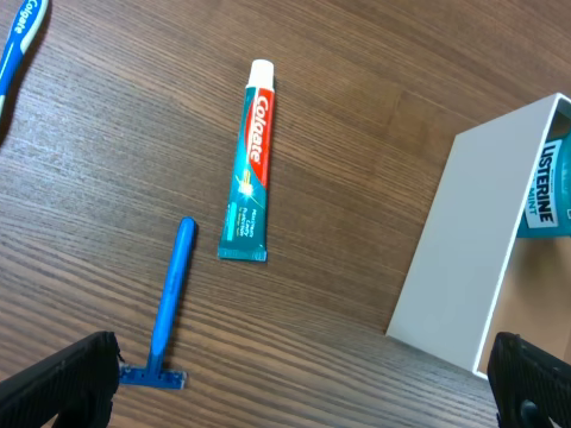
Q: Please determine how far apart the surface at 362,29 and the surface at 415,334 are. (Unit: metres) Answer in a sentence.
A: A straight line from the surface at 362,29 to the surface at 415,334 would be 0.249m long.
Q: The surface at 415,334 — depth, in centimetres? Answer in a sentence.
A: The z-distance from the camera to the surface at 415,334 is 26.5cm.
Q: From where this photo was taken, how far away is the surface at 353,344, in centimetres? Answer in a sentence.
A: In this image, the depth of the surface at 353,344 is roughly 29.5cm.
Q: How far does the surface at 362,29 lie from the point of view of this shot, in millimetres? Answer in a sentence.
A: The distance between the lens and the surface at 362,29 is 323mm.
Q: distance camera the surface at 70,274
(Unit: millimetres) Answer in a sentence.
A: The depth of the surface at 70,274 is 255mm.
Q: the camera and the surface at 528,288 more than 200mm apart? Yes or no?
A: Yes.
